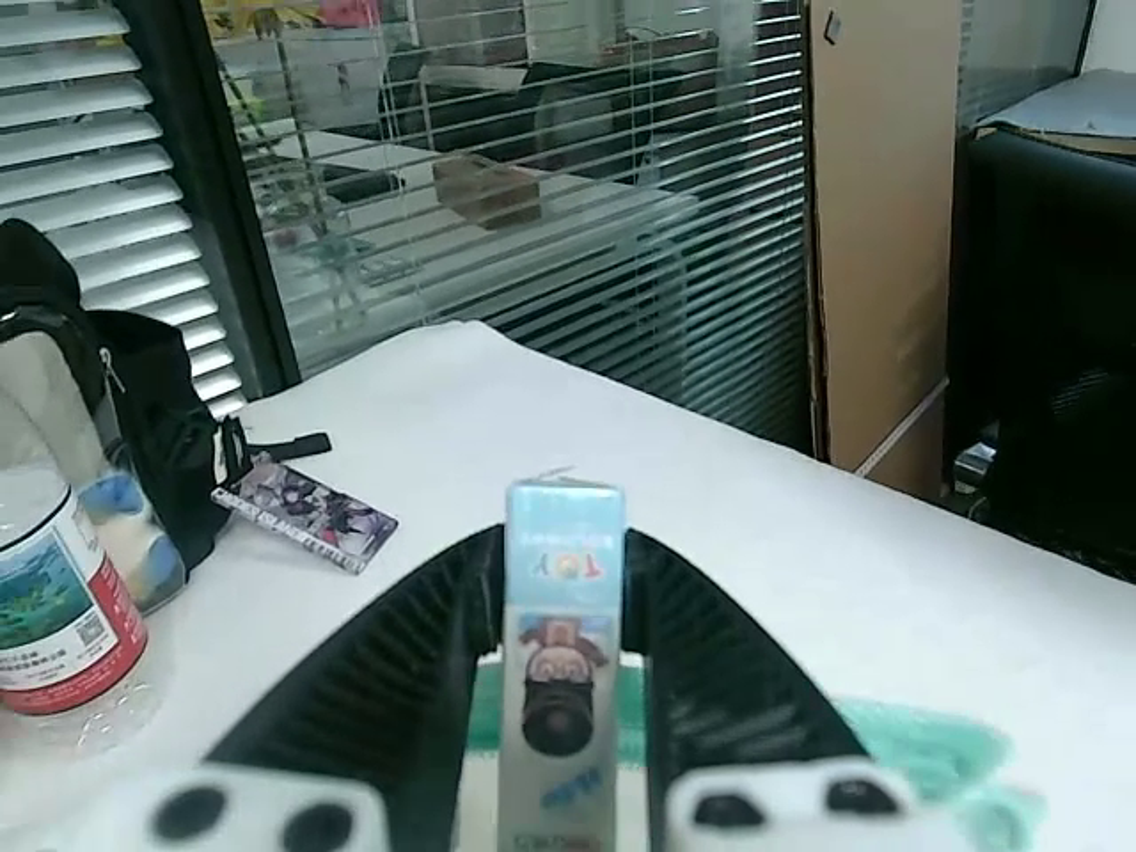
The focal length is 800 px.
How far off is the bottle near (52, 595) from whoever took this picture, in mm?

322

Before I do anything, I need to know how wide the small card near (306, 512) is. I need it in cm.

4

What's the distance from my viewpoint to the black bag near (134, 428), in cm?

41

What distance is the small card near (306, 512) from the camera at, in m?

0.45

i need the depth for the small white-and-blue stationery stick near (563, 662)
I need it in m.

0.13

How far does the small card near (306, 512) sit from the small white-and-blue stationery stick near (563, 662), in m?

0.36

